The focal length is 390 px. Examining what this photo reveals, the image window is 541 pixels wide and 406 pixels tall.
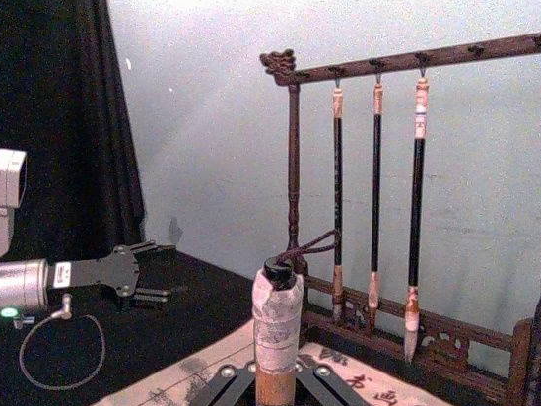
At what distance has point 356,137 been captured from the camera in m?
0.533

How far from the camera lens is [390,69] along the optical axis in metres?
0.357

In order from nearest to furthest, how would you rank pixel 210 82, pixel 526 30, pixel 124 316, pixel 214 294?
pixel 526 30 → pixel 124 316 → pixel 214 294 → pixel 210 82

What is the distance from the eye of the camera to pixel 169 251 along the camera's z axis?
504 mm

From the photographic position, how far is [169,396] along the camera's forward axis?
42.6 cm

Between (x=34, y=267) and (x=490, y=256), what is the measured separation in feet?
1.653

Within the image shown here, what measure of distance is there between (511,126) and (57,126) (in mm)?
925

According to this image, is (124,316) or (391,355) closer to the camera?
(391,355)

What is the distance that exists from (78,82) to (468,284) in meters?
0.937

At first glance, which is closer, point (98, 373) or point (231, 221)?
point (98, 373)

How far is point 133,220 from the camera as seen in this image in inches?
40.17

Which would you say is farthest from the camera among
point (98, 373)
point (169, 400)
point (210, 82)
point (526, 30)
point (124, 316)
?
point (210, 82)

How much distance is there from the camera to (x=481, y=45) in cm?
30.2

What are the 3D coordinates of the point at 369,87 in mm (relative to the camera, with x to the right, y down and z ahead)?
(127, -150, 506)

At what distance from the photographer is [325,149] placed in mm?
573

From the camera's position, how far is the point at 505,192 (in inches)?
16.44

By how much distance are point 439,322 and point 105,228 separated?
0.857m

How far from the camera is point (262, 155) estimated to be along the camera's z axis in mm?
670

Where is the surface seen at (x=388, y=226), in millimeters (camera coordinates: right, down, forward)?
(156, 31, 521)

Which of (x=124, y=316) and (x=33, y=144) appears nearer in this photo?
(x=124, y=316)

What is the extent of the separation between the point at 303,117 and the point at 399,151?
0.165 metres

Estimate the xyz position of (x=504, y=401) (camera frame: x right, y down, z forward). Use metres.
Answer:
(0.196, 0.167, 0.331)

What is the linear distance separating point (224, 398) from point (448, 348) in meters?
0.319
